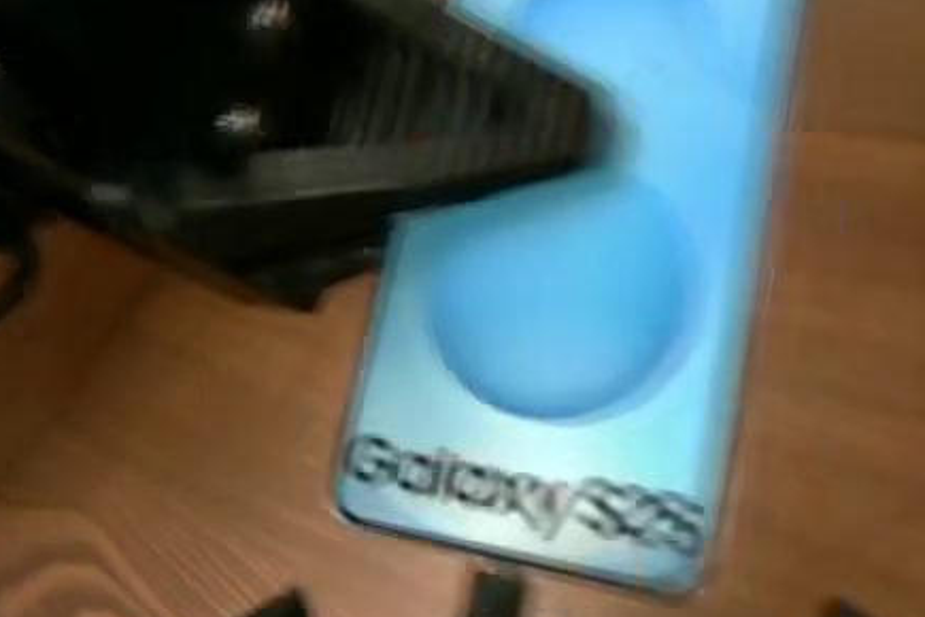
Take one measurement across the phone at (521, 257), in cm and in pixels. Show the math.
Physical size ≈ 6.8 cm
Endpoints: (397, 235), (753, 299)
Size in the image = √((753 - 397)² + (299 - 235)²) = 362 px
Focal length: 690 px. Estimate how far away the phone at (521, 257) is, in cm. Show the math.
Distance from the camera = focal length × physical size / size in the image = 690 × 6.8 / 362 = 13.0 cm
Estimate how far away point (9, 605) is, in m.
0.58
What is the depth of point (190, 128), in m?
0.12
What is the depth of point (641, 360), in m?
0.12
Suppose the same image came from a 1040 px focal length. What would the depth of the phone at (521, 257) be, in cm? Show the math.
Distance from the camera = focal length × physical size / size in the image = 1040 × 6.8 / 362 = 19.5 cm
